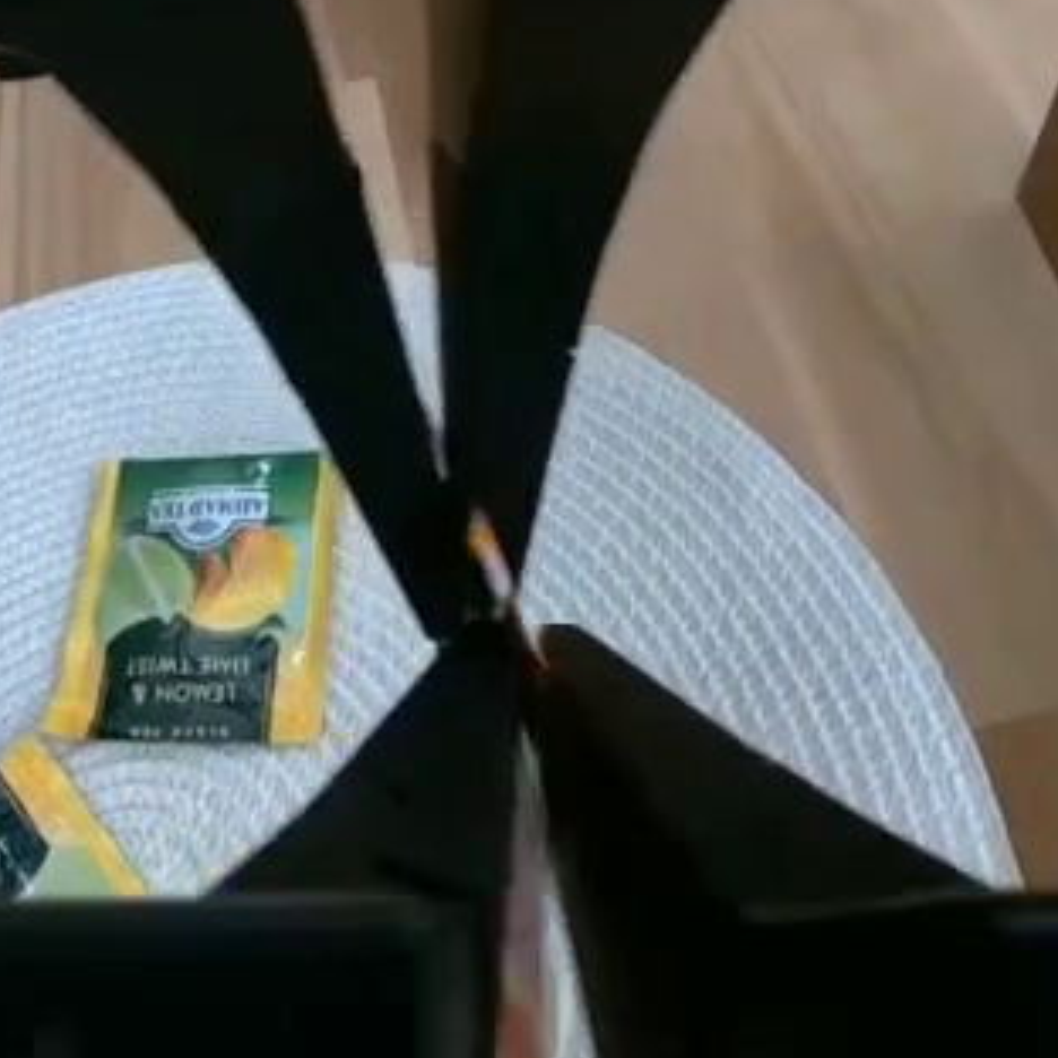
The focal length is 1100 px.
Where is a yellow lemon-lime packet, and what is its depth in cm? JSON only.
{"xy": [198, 629], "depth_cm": 26.3}
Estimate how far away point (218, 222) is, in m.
0.095
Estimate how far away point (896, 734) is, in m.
0.230
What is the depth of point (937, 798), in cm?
22.2
